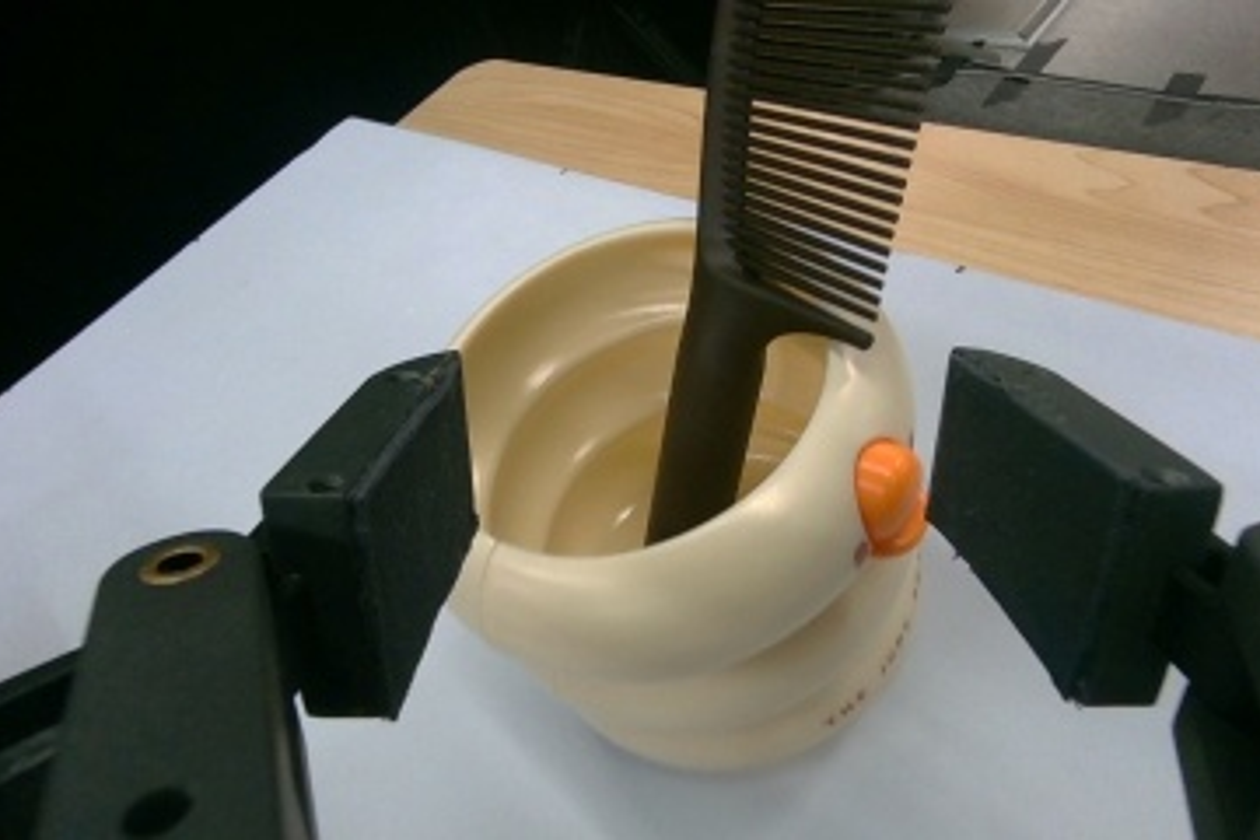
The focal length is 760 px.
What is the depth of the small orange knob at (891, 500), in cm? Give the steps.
Actual size ≈ 2.1 cm
Opposite edges: (881, 438), (901, 555)
Apparent size = √((901 - 881)² + (555 - 438)²) = 119 px
Distance from the camera = focal length · actual size / apparent size = 760 · 2.1 / 119 = 13.4 cm
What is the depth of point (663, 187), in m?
0.38
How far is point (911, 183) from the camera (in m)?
0.34
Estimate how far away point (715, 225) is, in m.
0.14
